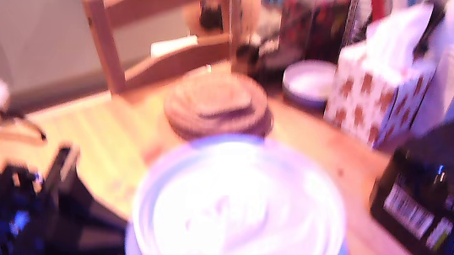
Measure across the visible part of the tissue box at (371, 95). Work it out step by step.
Actual size ≈ 13.9 cm
Opposite edges: (333, 84), (418, 109)
Size in pixels = sqrt((418 - 333)^2 + (109 - 84)^2) = 89 px
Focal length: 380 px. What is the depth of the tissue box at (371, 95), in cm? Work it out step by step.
Distance = focal length * actual size / size in pixels = 380 * 13.9 / 89 = 59.3 cm
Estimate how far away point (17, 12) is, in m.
1.664
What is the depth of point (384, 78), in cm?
55.2
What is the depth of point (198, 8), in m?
1.078
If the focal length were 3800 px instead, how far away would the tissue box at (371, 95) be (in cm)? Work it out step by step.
Distance = focal length * actual size / size in pixels = 3800 * 13.9 / 89 = 593.5 cm
